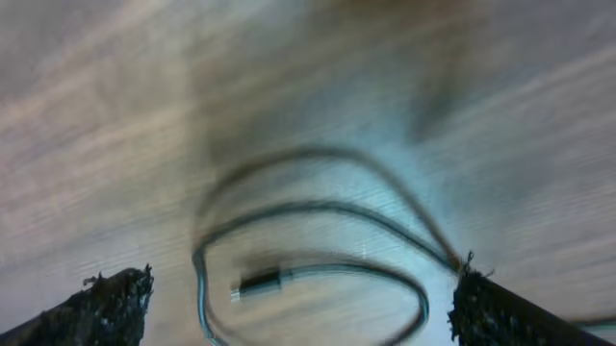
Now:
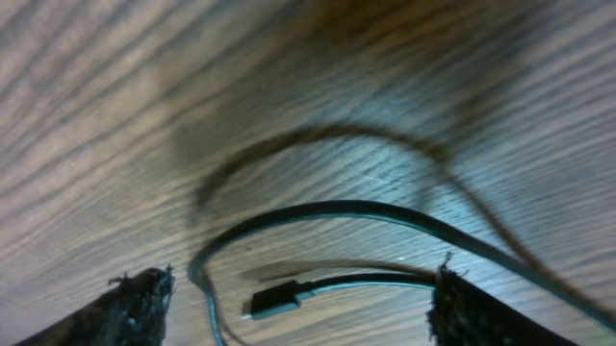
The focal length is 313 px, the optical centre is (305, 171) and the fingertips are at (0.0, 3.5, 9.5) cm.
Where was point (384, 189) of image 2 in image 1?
[357, 197]
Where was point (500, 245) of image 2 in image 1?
[437, 249]
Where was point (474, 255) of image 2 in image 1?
[419, 254]
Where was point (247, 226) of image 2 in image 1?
[249, 217]
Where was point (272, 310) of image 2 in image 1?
[259, 289]
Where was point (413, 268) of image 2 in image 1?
[374, 262]
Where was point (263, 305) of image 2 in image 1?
[251, 283]
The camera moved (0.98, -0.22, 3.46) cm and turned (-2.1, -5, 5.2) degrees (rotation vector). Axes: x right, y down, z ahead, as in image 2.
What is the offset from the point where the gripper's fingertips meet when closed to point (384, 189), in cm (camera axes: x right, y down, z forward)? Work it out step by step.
Match in image 1: (357, 197)
Lens distortion: small
Corrected for the turn = (357, 197) rotated by (2.1, 5, -5.2) degrees = (387, 180)
Disparity in y = 180 - 189 = -9 px, too small to triangulate
Estimated depth ≈ 10.2 cm
Right of the camera = (x - centre x) · depth / focal length = (384 - 305) · 10.2 / 313 = 2.6 cm
Down from the camera = (y - centre y) · depth / focal length = (189 - 171) · 10.2 / 313 = 0.6 cm
Offset = (right, down, depth) - fingertips = (2.6, 0.6, 10.2) - (0.0, 3.5, 9.5) = (2.6, -2.9, 0.7) cm
Between the fingers? no
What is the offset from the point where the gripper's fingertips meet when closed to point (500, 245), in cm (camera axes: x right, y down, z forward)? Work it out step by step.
Match in image 1: (437, 249)
Lens distortion: small
Corrected for the turn = (437, 249) rotated by (2.1, 5, -5.2) degrees = (476, 226)
Disparity in x = 476 - 500 = -24 px
Pixels from centre = 476 - 305 = 171 px
Depth = (focal length · move right - pixels from centre · move ahead) / disparity = (313 · 0.98 - 171 · 3.46) / (-24) = (306.74 - 591.66) / (-24) = -284.92 / (-24) = 11.9 cm
Right of the camera = (x - centre x) · depth / focal length = (500 - 305) · 11.9 / 313 = 7.4 cm
Down from the camera = (y - centre y) · depth / focal length = (245 - 171) · 11.9 / 313 = 2.8 cm
Offset = (right, down, depth) - fingertips = (7.4, 2.8, 11.9) - (0.0, 3.5, 9.5) = (7.4, -0.7, 2.4) cm
Between the fingers? no
